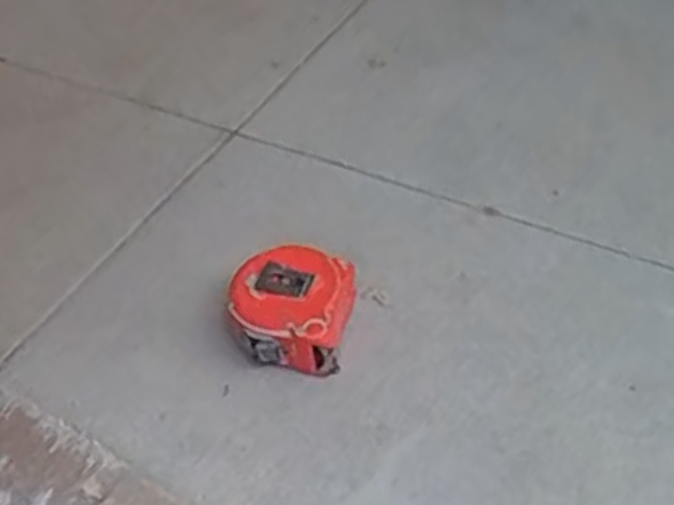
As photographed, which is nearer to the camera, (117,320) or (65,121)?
(117,320)

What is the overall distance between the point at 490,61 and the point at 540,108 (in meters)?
0.07

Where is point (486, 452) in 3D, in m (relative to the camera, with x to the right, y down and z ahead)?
(0.082, 0.109, 0.500)

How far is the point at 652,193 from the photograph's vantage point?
0.64m

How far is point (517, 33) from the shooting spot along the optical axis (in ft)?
2.61

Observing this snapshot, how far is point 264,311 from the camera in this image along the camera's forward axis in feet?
1.77

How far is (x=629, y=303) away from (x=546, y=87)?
237 mm

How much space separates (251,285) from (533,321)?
17.6cm

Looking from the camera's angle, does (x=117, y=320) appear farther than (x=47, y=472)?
Yes

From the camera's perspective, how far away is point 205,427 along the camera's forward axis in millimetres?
529

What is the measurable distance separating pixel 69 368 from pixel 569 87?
444 millimetres

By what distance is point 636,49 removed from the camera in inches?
30.13

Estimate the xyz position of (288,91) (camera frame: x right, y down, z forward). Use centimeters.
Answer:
(-4.0, -13.2, 76.5)

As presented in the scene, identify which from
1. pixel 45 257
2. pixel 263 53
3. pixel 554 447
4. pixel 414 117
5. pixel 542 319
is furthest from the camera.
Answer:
pixel 263 53

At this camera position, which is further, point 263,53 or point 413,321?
point 263,53

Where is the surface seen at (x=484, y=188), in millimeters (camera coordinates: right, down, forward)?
(104, -45, 659)

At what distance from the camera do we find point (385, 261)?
0.62 meters

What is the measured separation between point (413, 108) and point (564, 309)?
0.774 ft

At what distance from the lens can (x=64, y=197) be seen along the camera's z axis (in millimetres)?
712

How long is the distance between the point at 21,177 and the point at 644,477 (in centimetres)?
52.0

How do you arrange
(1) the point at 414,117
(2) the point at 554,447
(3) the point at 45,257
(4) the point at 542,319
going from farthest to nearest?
(1) the point at 414,117 → (3) the point at 45,257 → (4) the point at 542,319 → (2) the point at 554,447

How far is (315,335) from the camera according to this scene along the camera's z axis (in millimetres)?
530

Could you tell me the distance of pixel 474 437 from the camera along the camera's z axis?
1.667 ft
